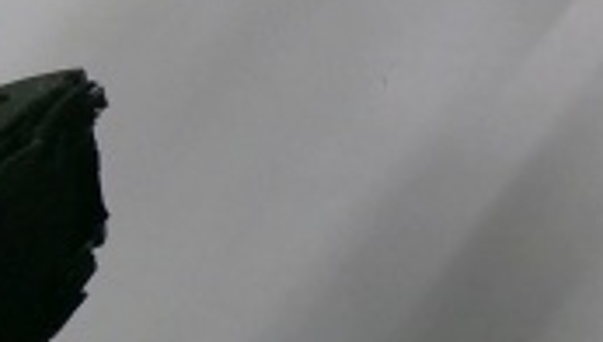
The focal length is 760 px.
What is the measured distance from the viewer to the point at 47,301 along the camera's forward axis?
0.275 feet

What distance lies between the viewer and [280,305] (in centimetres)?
15.5

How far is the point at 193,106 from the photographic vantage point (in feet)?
0.527

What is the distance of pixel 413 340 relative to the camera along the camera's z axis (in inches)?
5.90

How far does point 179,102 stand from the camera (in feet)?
0.529

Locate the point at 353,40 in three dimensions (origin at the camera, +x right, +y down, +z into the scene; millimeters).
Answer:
(11, -27, 154)

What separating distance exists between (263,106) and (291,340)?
4.7 cm

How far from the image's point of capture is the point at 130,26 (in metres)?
0.164

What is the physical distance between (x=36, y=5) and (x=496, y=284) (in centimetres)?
11.3

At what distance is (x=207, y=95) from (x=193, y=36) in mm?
13

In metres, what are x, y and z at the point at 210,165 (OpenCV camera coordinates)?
(-0.018, -0.001, 0.159)

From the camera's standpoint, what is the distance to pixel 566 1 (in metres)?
0.146

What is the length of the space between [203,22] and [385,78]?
0.040m

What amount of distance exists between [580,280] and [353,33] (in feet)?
0.219

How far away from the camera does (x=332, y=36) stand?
155 millimetres

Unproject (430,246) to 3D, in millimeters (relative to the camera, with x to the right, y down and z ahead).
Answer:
(26, 15, 150)

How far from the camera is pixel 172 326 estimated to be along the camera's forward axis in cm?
16.0
